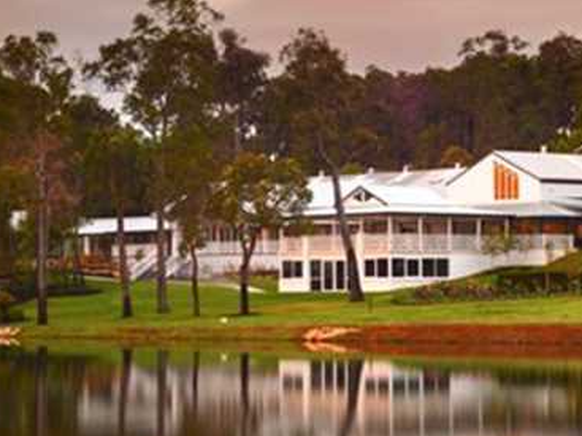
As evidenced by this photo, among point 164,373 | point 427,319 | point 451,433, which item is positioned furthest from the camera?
point 427,319

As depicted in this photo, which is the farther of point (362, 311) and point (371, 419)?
point (362, 311)

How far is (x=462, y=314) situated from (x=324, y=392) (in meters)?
22.7

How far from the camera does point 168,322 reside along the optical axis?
77766mm

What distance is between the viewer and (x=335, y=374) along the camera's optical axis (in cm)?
5497

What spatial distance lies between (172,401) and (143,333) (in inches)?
1179

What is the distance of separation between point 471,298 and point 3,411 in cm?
3916

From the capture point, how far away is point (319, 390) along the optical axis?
49042 millimetres

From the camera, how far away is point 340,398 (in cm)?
4644

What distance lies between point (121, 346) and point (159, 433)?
115 feet

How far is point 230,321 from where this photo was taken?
7609 cm

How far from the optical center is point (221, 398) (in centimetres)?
4652

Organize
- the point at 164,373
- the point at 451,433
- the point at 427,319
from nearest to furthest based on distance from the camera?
1. the point at 451,433
2. the point at 164,373
3. the point at 427,319

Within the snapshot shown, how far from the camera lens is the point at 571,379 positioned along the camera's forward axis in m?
49.7

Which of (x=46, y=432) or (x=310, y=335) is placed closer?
(x=46, y=432)

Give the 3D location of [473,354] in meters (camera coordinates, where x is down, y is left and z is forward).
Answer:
(4.85, -6.50, 62.24)

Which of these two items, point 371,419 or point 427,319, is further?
point 427,319

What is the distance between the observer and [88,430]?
3892cm

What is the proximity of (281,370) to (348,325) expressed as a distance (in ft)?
43.6

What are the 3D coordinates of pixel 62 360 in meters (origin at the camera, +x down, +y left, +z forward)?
(5.09, 8.16, 63.50)

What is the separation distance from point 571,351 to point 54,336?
2546 centimetres

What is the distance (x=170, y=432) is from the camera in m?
38.2

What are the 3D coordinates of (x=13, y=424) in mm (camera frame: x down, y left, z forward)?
(4652, 6271, 40339)
